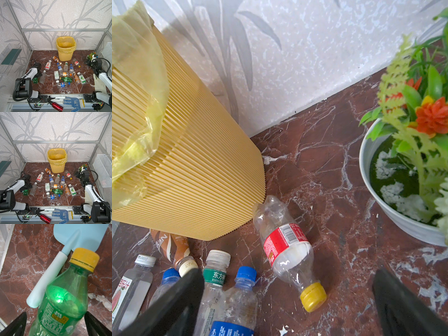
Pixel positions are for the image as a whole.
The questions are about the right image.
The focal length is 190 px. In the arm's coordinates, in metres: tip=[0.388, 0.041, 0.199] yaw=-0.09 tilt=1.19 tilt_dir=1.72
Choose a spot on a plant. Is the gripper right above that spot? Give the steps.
Plant: pixel (431, 116)
Where the gripper would land: (365, 303)
Offset right in the image: about 0.098 m
Offset up in the image: about 0.082 m
Image right, in the arm's axes = (cos(yaw), sin(yaw)) = (cos(-0.09), sin(-0.09)) = (0.996, -0.090)
Image up, in the arm's axes = (-sin(yaw), cos(yaw)) = (0.090, 0.996)
Move = offset right * image right + offset up * image up = 0.098 * (0.996, -0.090) + 0.082 * (0.090, 0.996) = (0.105, 0.073) m
Goal = tip + move = (0.388, 0.041) + (0.105, 0.073) = (0.493, 0.114) m
Distance to move = sqrt(0.105^2 + 0.073^2) = 0.128 m
Lined up (within 0.02 m)? 0.128 >= 0.02, so no
